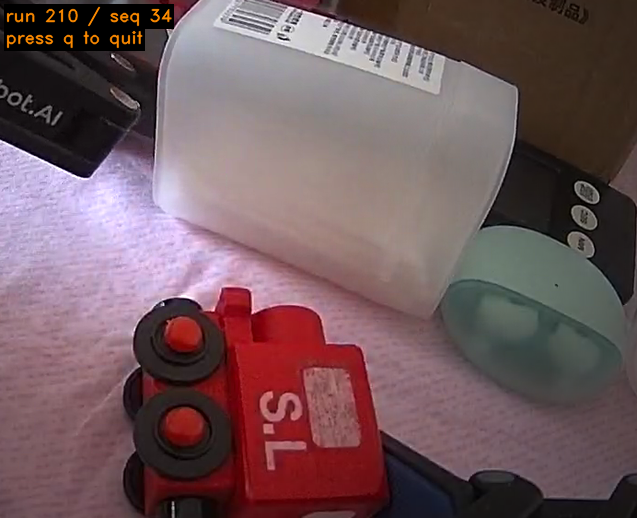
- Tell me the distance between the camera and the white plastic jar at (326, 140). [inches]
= 6.1
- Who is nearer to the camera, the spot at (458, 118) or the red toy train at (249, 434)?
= red toy train at (249, 434)
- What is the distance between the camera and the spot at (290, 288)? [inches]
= 7.2
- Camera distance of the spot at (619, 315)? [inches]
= 7.3
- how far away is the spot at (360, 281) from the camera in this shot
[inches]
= 7.1
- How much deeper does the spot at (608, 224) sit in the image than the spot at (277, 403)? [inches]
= 3.8
